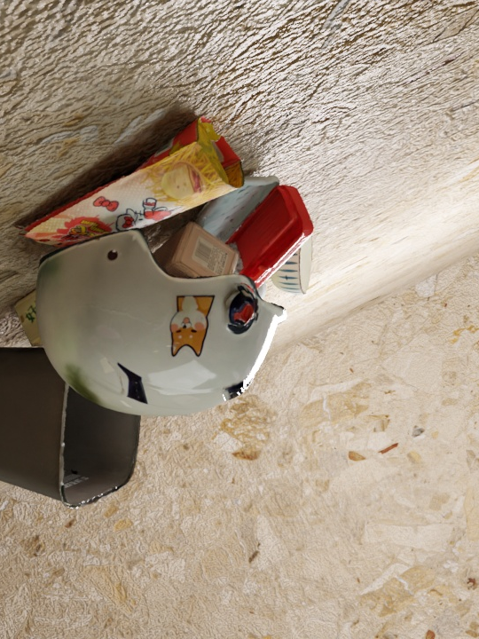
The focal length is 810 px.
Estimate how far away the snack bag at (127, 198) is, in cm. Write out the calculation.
Edges: (32, 239), (213, 125)
True span: about 20.8 cm
Span in the image = sqrt((213 - 32)^2 + (239 - 125)^2) = 214 px
Distance from the camera = focal length * true span / span in the image = 810 * 20.8 / 214 = 78.7 cm
